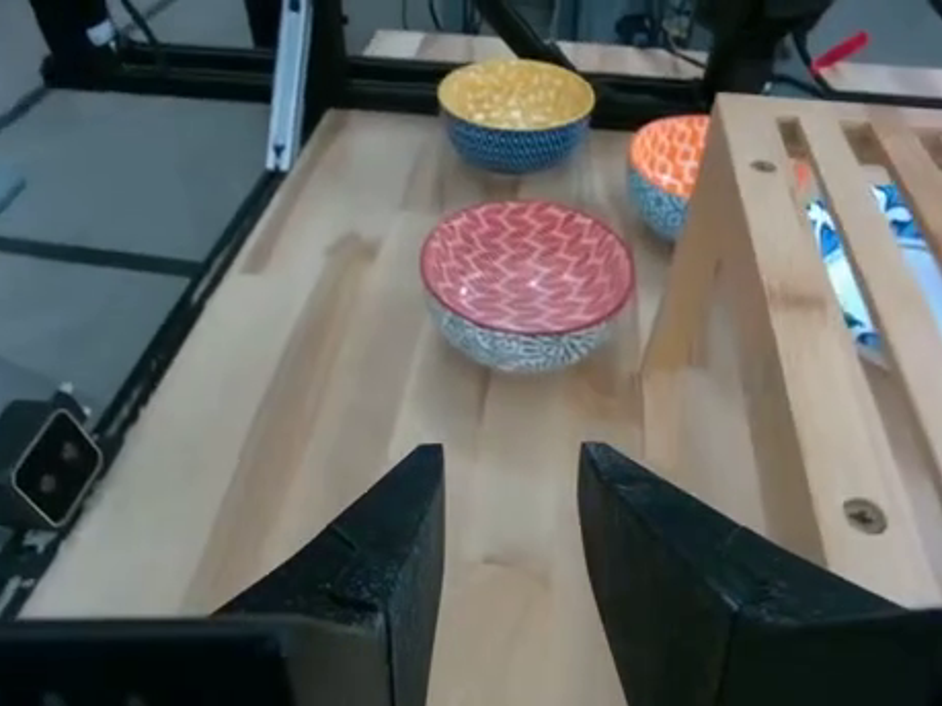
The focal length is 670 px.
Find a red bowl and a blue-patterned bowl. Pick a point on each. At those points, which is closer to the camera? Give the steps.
Red bowl: pixel (528, 265), depth ≈ 43.6 cm
Blue-patterned bowl: pixel (514, 101), depth ≈ 55.2 cm
Comparison: 43.6 < 55.2
Closer: red bowl
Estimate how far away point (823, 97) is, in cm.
58.3
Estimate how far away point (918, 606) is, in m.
0.127
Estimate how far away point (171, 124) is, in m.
2.343
